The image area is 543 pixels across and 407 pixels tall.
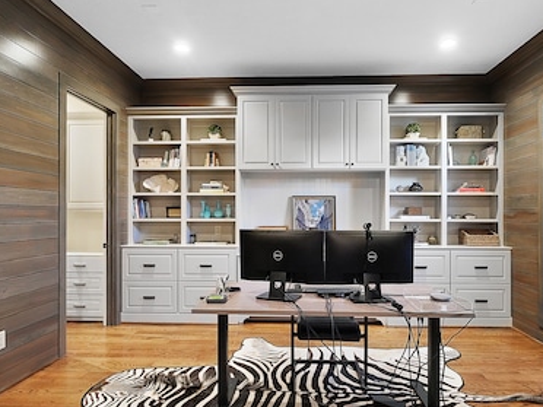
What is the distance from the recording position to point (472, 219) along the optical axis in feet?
14.0

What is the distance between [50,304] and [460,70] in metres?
4.60

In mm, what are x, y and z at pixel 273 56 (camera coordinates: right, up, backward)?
(39, 1471, -4051)

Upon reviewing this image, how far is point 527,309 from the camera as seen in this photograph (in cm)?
373

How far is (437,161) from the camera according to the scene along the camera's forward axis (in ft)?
14.9

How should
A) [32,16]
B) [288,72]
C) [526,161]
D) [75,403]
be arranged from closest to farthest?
[75,403]
[32,16]
[526,161]
[288,72]

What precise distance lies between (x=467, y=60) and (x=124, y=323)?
4.57 metres

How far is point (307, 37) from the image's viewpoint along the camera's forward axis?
3.60 metres

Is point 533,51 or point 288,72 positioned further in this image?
point 288,72

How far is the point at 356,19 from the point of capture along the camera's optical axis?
10.7ft

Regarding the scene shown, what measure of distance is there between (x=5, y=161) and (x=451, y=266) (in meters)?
4.00

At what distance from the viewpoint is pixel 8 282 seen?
2.83 m

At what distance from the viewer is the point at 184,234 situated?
4635mm

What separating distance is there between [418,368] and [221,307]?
1767 mm

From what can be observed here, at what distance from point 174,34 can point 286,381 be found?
302cm

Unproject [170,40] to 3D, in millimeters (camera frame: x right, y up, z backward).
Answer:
(-905, 1484, -3753)

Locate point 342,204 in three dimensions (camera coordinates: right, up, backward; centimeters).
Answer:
(85, -2, -465)

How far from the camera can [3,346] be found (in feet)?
9.14

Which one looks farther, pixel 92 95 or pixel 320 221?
pixel 320 221

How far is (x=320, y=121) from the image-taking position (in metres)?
4.40

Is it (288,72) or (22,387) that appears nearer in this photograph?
(22,387)

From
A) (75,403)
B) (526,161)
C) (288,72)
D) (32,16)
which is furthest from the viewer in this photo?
(288,72)

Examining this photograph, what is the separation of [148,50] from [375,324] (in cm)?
364
